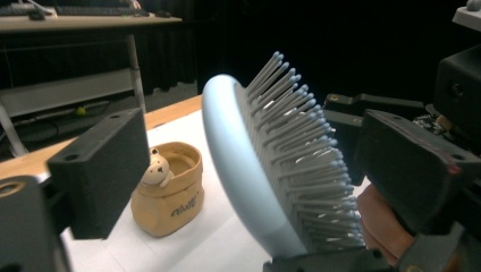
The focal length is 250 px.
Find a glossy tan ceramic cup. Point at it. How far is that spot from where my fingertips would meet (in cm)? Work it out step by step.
Where the fingertips would meet: pixel (251, 125), depth ≈ 10.8 cm
Glossy tan ceramic cup: pixel (170, 198), depth ≈ 25.2 cm
Ahead = object depth − fingertip depth = 25.2 − 10.8 = 14.4 cm
Right of the fingertips ≈ -7.7 cm
Down from the fingertips ≈ 6.9 cm
Straight-line distance = √(ahead² + right² + down²) = √(14.4² + (-7.7)² + 6.9²) = 17.7 cm
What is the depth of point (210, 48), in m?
1.49
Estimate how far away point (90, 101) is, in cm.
194.3
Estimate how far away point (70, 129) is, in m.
1.72
